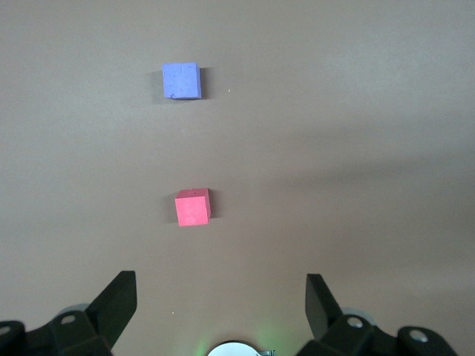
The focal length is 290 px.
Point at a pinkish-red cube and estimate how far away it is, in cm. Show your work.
Pixel: (193, 207)
Opposite edges: (191, 189), (195, 226)
Apparent size = √((195 - 191)² + (226 - 189)²) = 37 px
Physical size ≈ 7.8 cm
Depth = focal length · physical size / apparent size = 290 · 7.8 / 37 = 61.1 cm
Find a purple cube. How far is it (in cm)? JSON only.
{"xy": [182, 80], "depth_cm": 51.3}
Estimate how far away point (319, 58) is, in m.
0.563
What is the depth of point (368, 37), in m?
0.555
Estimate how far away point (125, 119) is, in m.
0.584
